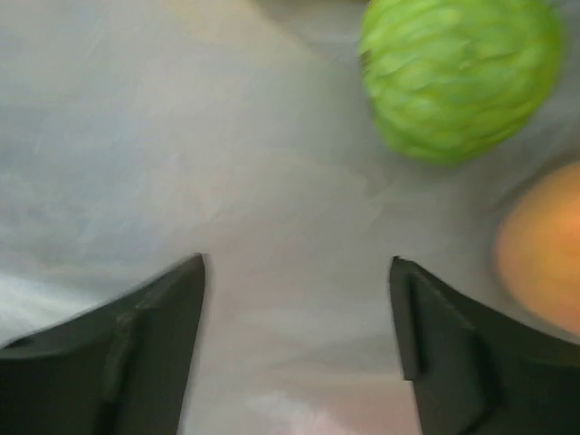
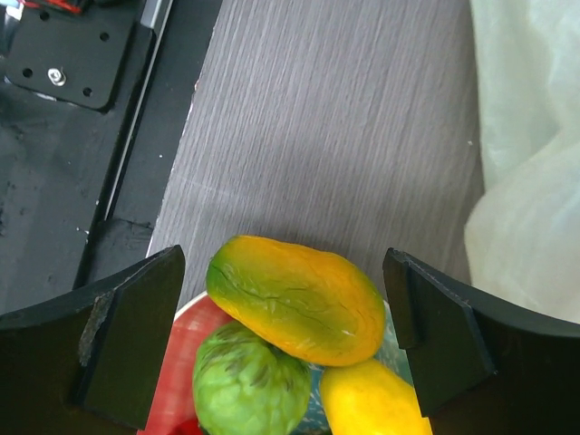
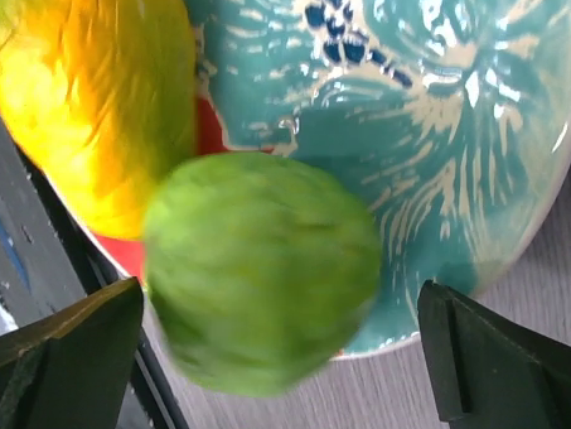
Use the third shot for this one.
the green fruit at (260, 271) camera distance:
13 cm
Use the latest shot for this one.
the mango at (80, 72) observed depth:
14 cm
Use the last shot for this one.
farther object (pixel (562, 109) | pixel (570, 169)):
pixel (570, 169)
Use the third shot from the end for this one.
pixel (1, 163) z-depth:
25 cm
